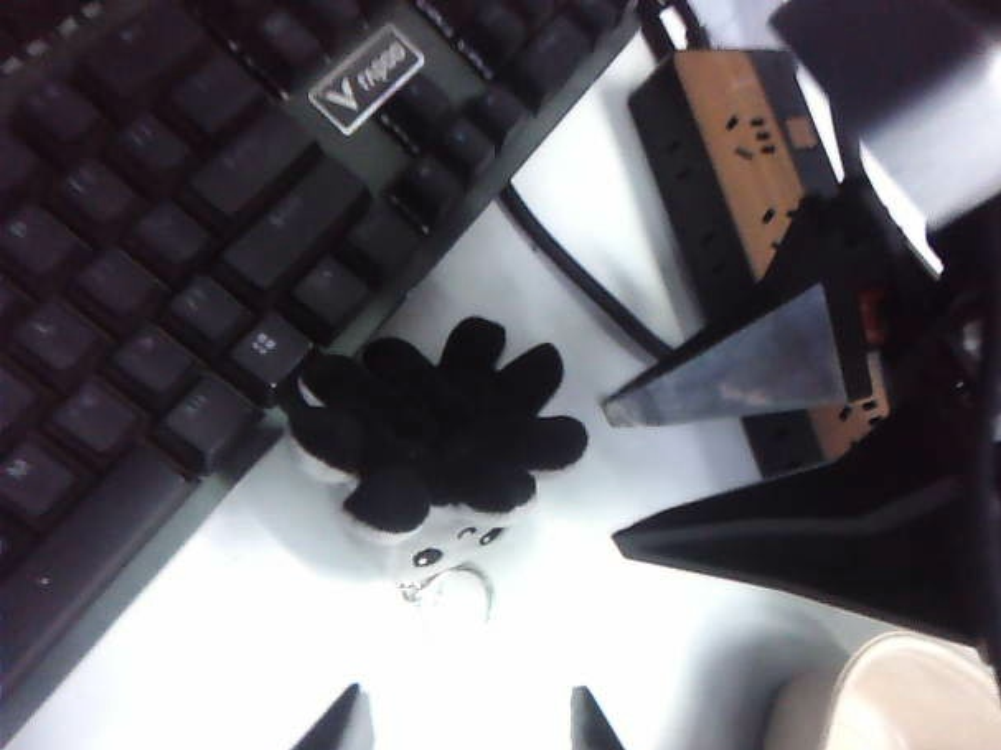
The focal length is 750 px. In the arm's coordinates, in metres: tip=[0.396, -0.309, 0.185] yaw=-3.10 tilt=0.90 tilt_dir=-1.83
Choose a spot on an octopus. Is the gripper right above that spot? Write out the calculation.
Octopus: at (431, 432)
Going straight down, the gripper lands at: (327, 672)
Gap right in the picture ≈ 0.015 m
Gap up in the picture ≈ 0.063 m
Picture right, in the arm's axes = (cos(yaw), sin(yaw)) = (cos(-3.10), sin(-3.10)) = (-0.999, -0.042)
Picture up, in the arm's axes = (-sin(yaw), cos(yaw)) = (0.042, -0.999)
Move = gap right * picture right + gap up * picture up = 0.015 * (-0.999, -0.042) + 0.063 * (0.042, -0.999) = (-0.012, -0.064) m
New position = tip + move = (0.396, -0.309) + (-0.012, -0.064) = (0.384, -0.373) m
Length of the move = sqrt((-0.012)^2 + (-0.064)^2) = 0.065 m
Lined up (within 0.02 m)? 0.065 >= 0.02, so no
